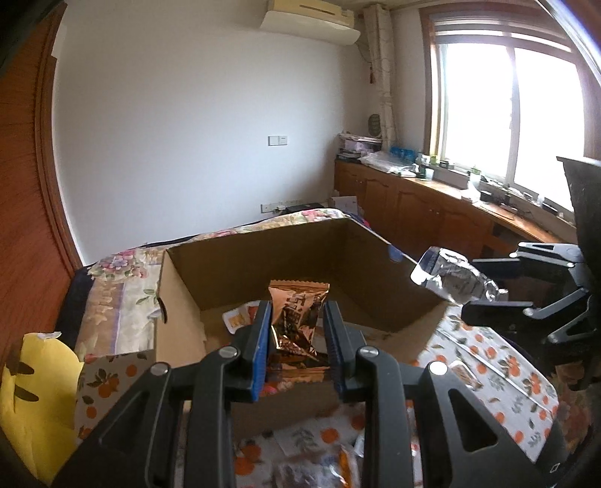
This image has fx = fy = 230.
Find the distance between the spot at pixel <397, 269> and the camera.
around 30.3 centimetres

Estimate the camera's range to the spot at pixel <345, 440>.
around 18.4 centimetres

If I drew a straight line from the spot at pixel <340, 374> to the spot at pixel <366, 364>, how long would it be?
around 1.0 centimetres

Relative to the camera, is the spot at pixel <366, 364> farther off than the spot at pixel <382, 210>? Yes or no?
no

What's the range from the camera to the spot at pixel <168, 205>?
around 164.7 centimetres

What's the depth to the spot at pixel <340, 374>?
around 7.1 centimetres

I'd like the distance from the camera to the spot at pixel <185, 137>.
around 146.8 centimetres

